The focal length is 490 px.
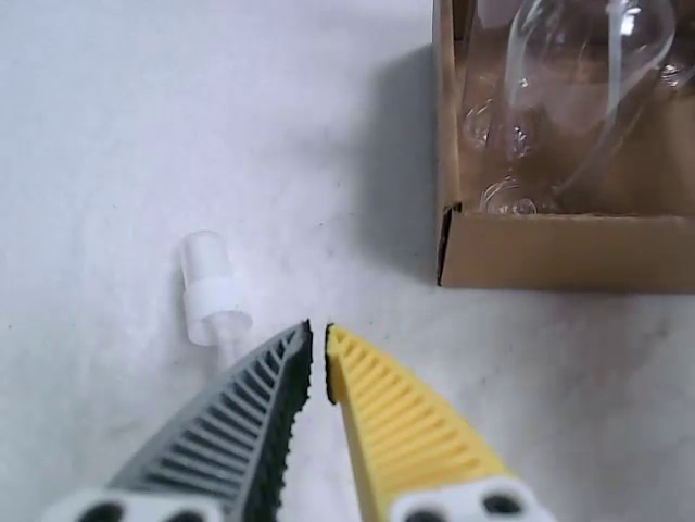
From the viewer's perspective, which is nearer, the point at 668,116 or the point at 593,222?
the point at 593,222

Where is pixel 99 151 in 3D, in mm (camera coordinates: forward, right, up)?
(235, -119, 53)

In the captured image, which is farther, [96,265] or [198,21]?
[198,21]

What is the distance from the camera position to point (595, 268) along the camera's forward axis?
6.50 inches

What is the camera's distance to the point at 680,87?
0.224 meters

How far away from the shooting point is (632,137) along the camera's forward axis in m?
0.211

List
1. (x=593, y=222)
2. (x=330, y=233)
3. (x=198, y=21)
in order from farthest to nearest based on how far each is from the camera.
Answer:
(x=198, y=21)
(x=330, y=233)
(x=593, y=222)

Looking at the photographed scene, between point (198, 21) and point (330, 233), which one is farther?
point (198, 21)

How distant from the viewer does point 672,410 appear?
0.154 meters

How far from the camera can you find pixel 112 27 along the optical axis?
0.940 ft

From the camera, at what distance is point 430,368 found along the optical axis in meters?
0.167

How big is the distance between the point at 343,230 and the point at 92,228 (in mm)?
108

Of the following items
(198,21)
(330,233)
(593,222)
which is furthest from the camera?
(198,21)

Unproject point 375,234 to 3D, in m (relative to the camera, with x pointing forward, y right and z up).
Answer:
(0.197, 0.011, 0.012)

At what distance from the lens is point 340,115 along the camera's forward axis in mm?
233

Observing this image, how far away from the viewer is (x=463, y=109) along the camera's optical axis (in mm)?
223

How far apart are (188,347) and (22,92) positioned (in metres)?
0.189

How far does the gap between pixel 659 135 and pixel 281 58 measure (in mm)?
183

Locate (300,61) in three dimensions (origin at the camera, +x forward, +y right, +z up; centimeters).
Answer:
(25.6, -2.5, 10.5)

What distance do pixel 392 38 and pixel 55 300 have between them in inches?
7.97

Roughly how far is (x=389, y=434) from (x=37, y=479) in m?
0.133

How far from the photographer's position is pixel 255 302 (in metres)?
0.186

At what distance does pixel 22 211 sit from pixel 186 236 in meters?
0.080
